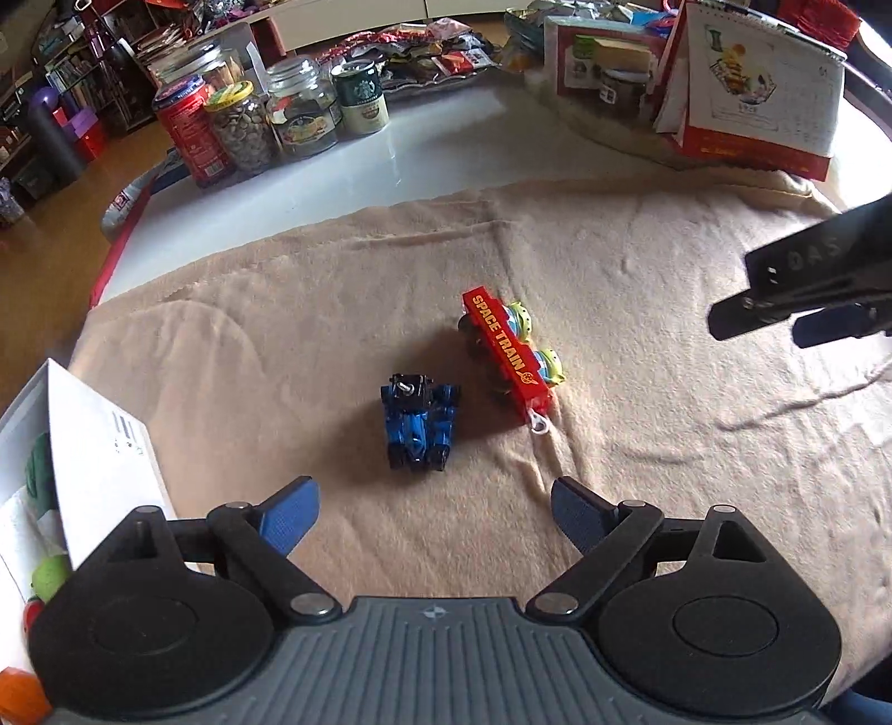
In this photo, the way the beige cloth seen at (614, 268) must go, left or right, to reach the blue toy car is left.
To reach the blue toy car, the white box seen at (95, 446) would have to move horizontally in the image, toward the right.
Looking at the image, the beige cloth seen at (614, 268) is positioned relative to the white box seen at (95, 446) in this vertical direction: up.
